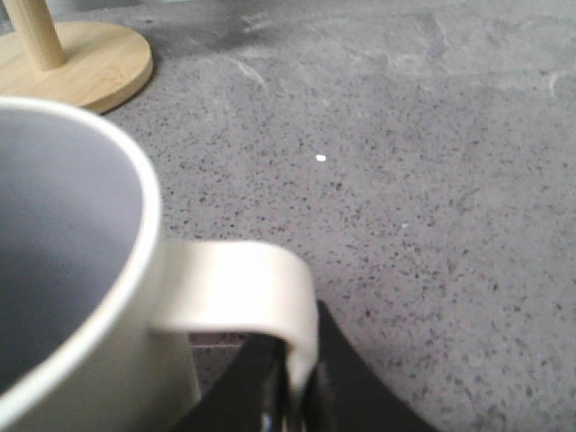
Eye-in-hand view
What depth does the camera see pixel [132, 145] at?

9.0 centimetres

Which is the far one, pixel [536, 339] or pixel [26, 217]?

pixel [536, 339]

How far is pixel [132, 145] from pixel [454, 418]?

12.2 centimetres

